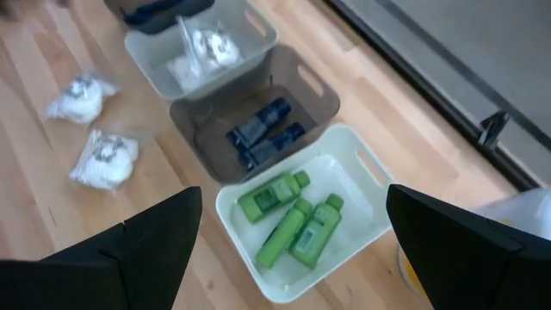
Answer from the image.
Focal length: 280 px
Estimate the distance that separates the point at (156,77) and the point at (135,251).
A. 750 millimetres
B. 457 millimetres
B. 457 millimetres
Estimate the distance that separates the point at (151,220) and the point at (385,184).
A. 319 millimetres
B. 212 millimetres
A. 319 millimetres
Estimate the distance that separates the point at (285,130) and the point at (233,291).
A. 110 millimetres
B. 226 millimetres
B. 226 millimetres
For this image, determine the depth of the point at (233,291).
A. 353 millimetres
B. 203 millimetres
A. 353 millimetres
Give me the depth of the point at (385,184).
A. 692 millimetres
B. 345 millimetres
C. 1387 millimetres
B. 345 millimetres
